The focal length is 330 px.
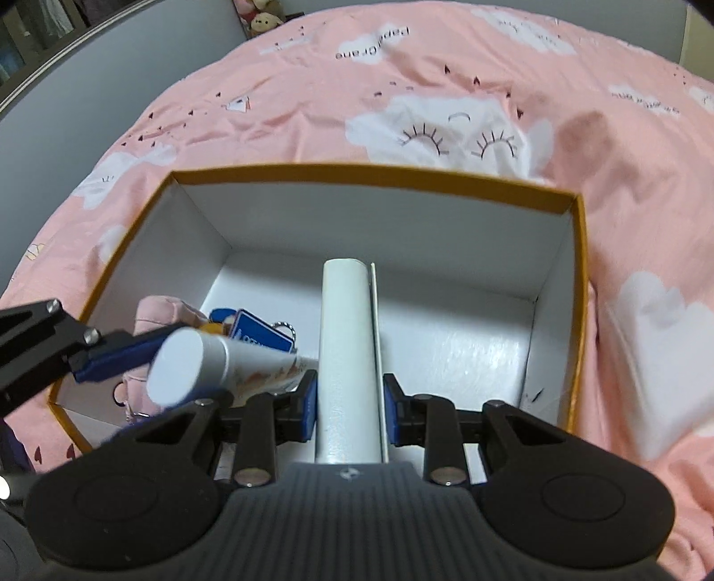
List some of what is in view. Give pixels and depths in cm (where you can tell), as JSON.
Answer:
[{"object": "tube", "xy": [192, 367], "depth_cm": 11.7}, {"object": "blue key tag", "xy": [261, 335]}, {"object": "flat white box", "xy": [346, 349], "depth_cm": 13.5}, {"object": "pink cloud-print duvet", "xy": [446, 90]}]

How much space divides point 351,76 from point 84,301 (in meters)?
0.508

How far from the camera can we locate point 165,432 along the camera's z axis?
0.234 ft

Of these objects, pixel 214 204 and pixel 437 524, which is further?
pixel 214 204

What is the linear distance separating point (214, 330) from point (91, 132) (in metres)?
1.411

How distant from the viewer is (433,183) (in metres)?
0.164

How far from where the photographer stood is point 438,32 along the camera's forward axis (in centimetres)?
45.9

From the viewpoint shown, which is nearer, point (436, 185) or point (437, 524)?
point (437, 524)

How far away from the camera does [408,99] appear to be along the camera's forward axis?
1.086ft

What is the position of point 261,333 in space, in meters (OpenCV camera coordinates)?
(-0.061, 0.023, 0.220)

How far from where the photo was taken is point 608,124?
7.33 inches

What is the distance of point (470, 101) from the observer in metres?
0.306

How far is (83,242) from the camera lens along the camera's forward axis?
27.5 centimetres

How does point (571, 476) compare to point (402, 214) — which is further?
point (402, 214)

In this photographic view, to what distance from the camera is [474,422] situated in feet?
0.280

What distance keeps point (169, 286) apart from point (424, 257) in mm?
213

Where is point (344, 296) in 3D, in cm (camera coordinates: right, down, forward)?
(-0.3, -0.1, 15.4)

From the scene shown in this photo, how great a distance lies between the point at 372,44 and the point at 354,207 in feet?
1.791
